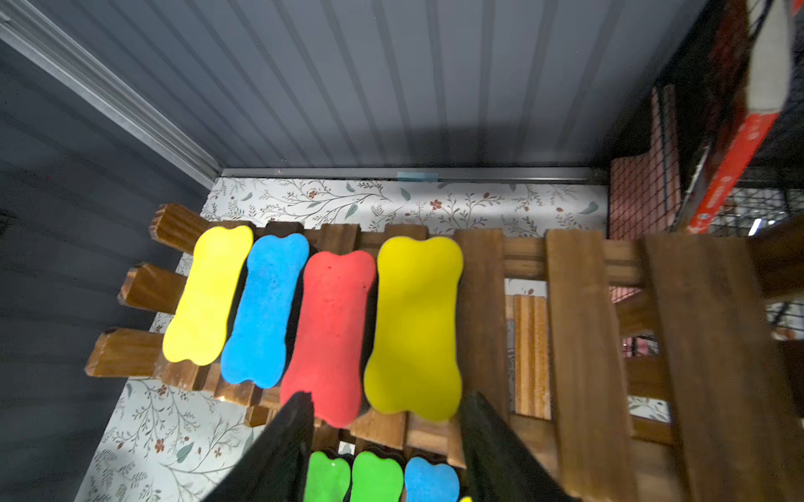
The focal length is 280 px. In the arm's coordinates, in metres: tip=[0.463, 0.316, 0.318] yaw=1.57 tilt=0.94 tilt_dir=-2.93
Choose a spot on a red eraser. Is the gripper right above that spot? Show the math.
Red eraser: pixel (331, 335)
Spot straight below the gripper: (400, 404)
Error right in the image ≈ -0.031 m
Error up in the image ≈ 0.025 m
Image right, in the arm's axes = (cos(yaw), sin(yaw)) = (cos(1.57), sin(1.57)) = (0.001, 1.000)
Image up, in the arm's axes = (-sin(yaw), cos(yaw)) = (-1.000, 0.001)
Move = error right * image right + error up * image up = -0.031 * (0.001, 1.000) + 0.025 * (-1.000, 0.001) = (-0.025, -0.031) m
New position = tip + move = (0.463, 0.316) + (-0.025, -0.031) = (0.438, 0.285) m
Length of the move = sqrt((-0.025)^2 + (-0.031)^2) = 0.040 m
Lined up (within 0.02 m)? 0.040 >= 0.02, so no
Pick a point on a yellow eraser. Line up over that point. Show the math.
Yellow eraser: pixel (413, 325)
Spot straight below the gripper: (400, 404)
Error right in the image ≈ 0.006 m
Error up in the image ≈ 0.027 m
Image right, in the arm's axes = (cos(yaw), sin(yaw)) = (cos(1.57), sin(1.57)) = (0.001, 1.000)
Image up, in the arm's axes = (-sin(yaw), cos(yaw)) = (-1.000, 0.001)
Move = error right * image right + error up * image up = 0.006 * (0.001, 1.000) + 0.027 * (-1.000, 0.001) = (-0.027, 0.006) m
New position = tip + move = (0.463, 0.316) + (-0.027, 0.006) = (0.436, 0.322) m
Length of the move = sqrt((-0.027)^2 + 0.006^2) = 0.028 m
Lined up before the move (within 0.02 m)? 0.028 >= 0.02, so no
